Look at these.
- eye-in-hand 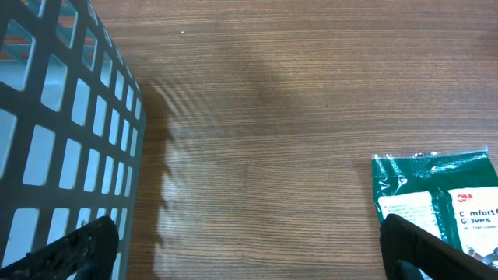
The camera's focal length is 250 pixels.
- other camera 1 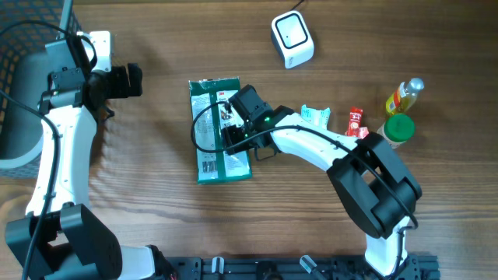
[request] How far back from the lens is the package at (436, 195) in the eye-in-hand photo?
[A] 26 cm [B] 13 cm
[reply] [A]
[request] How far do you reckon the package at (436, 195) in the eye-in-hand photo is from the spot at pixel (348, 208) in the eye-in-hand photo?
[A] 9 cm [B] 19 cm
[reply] [A]
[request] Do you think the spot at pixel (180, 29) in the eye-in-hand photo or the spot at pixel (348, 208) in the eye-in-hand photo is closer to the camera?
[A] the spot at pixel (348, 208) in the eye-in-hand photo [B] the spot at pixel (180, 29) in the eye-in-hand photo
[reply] [A]
